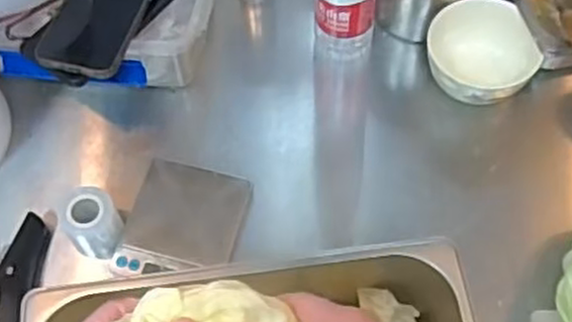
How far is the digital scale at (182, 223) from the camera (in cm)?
69.3
